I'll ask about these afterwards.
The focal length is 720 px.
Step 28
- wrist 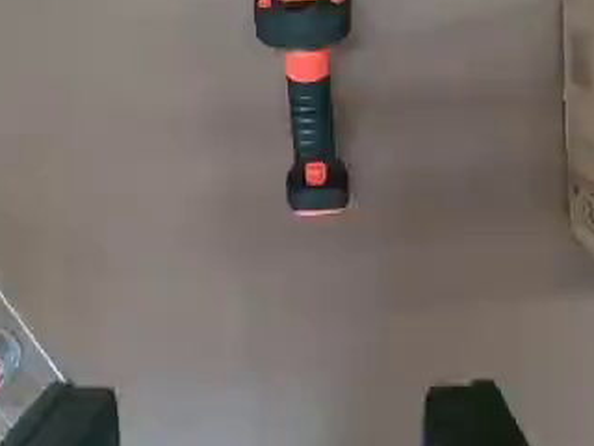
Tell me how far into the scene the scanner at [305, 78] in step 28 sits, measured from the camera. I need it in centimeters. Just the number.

50.6

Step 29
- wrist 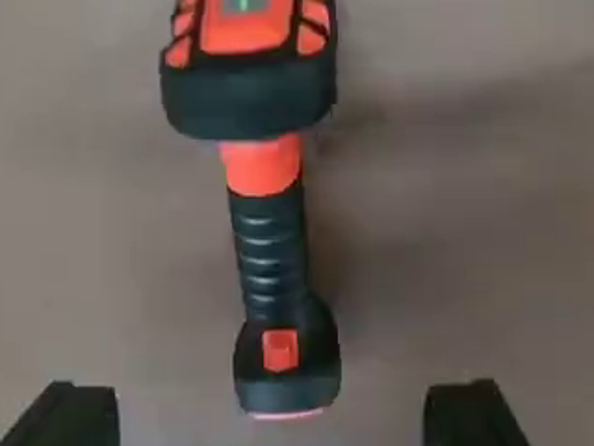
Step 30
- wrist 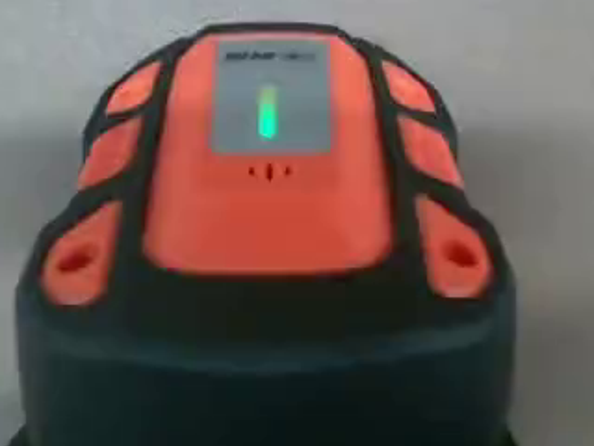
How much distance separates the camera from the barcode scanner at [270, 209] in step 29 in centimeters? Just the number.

28.8

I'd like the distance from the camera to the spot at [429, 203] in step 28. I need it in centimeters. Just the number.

61.2

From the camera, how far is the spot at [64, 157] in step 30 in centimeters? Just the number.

17.0

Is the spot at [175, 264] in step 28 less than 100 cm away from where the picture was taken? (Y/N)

Y.

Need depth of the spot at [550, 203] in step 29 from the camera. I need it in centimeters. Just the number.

35.8

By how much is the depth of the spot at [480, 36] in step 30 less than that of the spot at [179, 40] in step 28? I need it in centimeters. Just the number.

41.0

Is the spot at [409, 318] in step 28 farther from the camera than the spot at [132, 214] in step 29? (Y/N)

Y.

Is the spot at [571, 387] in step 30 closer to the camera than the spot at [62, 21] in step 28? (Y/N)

Y.

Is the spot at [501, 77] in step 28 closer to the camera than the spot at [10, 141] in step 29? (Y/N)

N.

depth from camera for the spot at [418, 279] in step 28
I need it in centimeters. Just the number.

63.6

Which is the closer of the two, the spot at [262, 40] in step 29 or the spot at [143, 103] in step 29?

spot at [262, 40] in step 29

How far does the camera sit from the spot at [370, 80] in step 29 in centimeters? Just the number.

34.5

